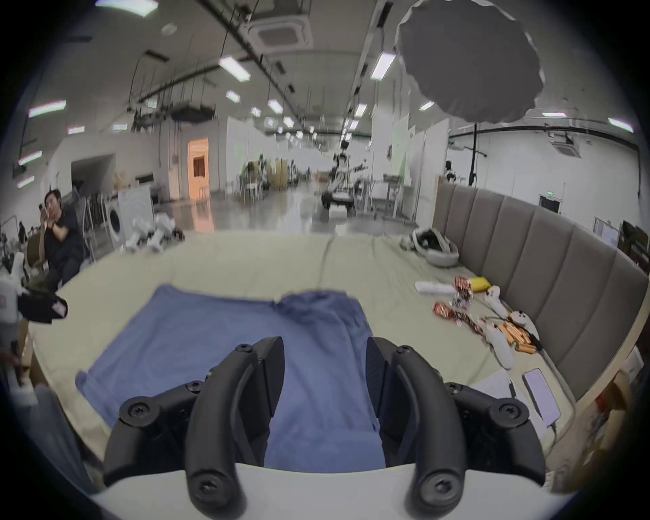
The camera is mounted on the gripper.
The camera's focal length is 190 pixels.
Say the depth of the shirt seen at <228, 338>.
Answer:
1.2 feet
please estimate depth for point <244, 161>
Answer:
20.2 feet
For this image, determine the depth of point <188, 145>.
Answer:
17.0 feet
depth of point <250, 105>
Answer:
17.7 feet
